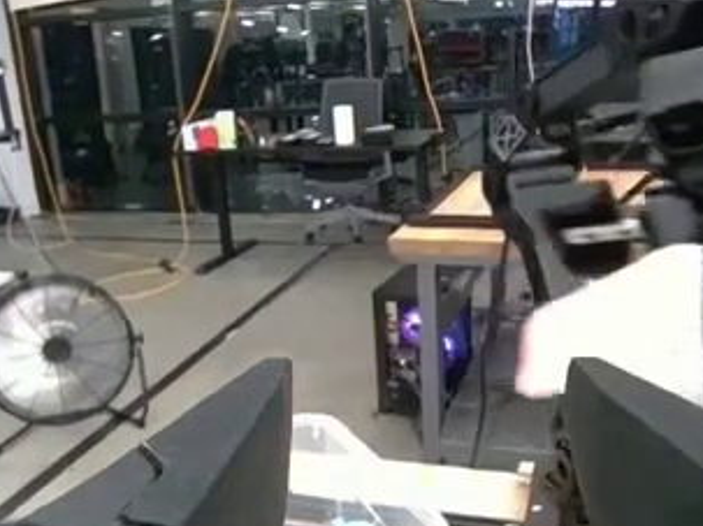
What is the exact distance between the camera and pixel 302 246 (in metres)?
5.090

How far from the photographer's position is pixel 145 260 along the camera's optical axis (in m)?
4.996

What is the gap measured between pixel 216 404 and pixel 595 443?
0.047 metres

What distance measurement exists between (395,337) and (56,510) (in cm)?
259.7

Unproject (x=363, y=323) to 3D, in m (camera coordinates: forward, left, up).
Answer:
(3.632, -0.058, -0.291)

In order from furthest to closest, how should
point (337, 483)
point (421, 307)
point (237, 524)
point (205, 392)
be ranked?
point (205, 392)
point (421, 307)
point (337, 483)
point (237, 524)

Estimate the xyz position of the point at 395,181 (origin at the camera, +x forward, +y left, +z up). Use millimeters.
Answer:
(4943, -292, 533)

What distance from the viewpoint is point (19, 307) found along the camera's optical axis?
2.836 m

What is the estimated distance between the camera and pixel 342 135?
462.6 centimetres

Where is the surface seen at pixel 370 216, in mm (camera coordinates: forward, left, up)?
(4881, -123, 301)

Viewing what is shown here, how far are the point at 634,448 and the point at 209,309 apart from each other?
400.6 centimetres

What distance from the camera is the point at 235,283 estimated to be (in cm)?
443.9

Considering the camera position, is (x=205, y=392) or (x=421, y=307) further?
(x=205, y=392)

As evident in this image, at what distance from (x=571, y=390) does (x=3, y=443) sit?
3.080 meters

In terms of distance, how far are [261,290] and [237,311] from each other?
34.4cm

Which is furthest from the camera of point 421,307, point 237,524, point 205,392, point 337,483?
point 205,392

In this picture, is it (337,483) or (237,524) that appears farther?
(337,483)

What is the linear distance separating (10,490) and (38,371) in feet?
1.605

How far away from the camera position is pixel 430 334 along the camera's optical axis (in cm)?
213.9

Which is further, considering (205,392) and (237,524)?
(205,392)

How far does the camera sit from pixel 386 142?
4.524 meters

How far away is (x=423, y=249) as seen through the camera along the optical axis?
6.663 feet

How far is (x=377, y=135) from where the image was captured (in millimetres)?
4537
